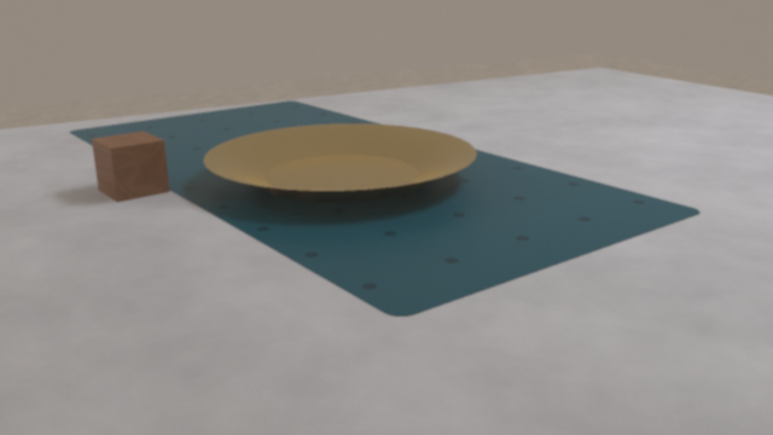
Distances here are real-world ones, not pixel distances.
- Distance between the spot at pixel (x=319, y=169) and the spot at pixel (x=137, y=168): 13 cm
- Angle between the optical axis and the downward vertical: 71°
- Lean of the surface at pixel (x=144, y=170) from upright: 0°
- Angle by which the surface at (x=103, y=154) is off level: 89°
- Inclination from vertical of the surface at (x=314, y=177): 90°
